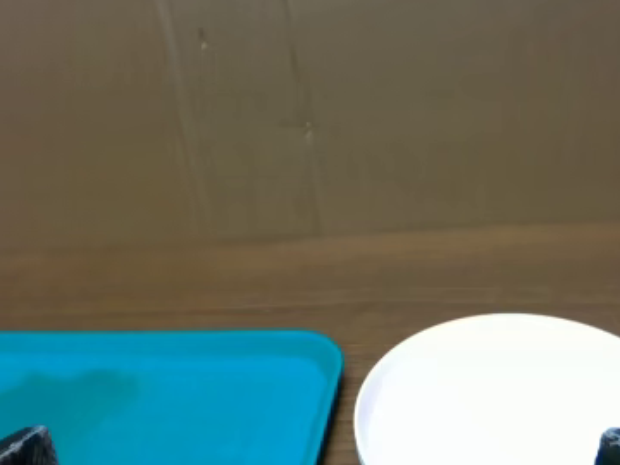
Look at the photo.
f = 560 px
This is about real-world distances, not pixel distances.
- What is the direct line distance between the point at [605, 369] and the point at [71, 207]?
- 64.2 centimetres
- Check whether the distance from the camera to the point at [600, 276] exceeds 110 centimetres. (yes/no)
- No
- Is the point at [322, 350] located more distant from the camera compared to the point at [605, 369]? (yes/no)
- Yes
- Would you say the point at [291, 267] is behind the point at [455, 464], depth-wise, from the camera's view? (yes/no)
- Yes
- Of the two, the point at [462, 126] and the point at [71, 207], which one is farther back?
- The point at [71, 207]
